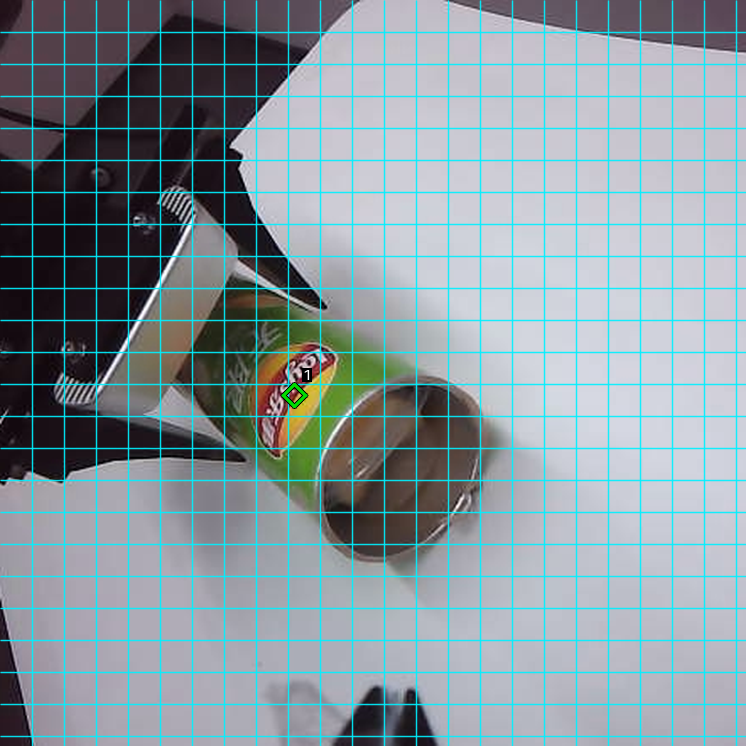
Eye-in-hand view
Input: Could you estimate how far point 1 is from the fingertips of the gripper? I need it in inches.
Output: 6.9 inches.
